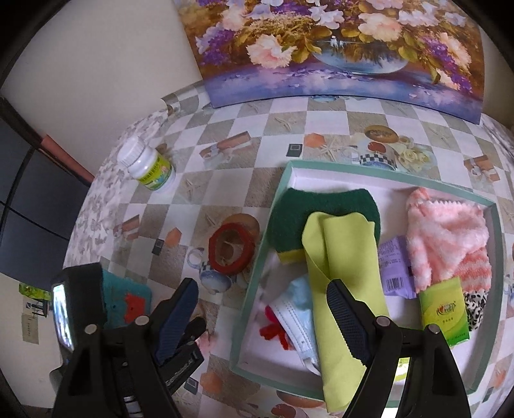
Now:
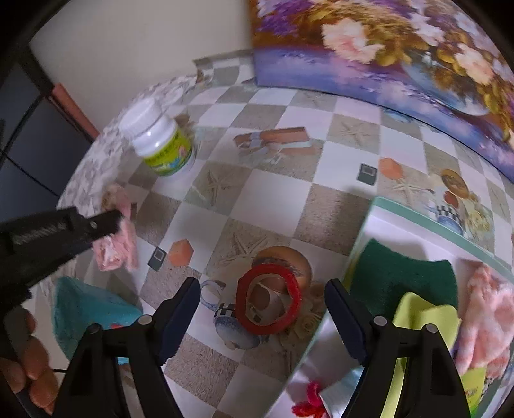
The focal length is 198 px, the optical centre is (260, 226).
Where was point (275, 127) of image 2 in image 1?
[227, 136]
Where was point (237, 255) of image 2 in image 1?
[209, 227]
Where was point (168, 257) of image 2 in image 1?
[165, 243]
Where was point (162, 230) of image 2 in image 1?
[159, 227]
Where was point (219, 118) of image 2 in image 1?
[188, 141]
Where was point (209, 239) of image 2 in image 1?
[191, 222]
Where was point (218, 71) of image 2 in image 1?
[183, 102]
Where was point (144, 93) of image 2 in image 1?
[127, 132]
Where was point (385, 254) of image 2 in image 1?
[298, 194]
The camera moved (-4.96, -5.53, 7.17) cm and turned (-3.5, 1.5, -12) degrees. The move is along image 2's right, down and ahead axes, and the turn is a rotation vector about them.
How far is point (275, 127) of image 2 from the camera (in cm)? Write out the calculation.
Match in image 1: (227, 136)
Lens distortion: too large to triangulate
Depth by eye ≈ 23.4 cm
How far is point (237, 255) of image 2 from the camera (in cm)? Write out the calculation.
Match in image 1: (209, 227)
Lens distortion: small
Without the rotation = (209, 227) rotated by (3.5, -1.5, 12) degrees = (205, 204)
Shift in y = 204 − 255 = -51 px
Pixels from centre = 204 − 226 = -22 px
Depth = (focal length × move down − pixels from centre × move ahead) ÷ shift = (198 × (-5.53) − (-22) × 7.17) ÷ (-51) = (-1094.94 − (-157.74)) ÷ (-51) = -937.2 ÷ (-51) = 18.4 cm
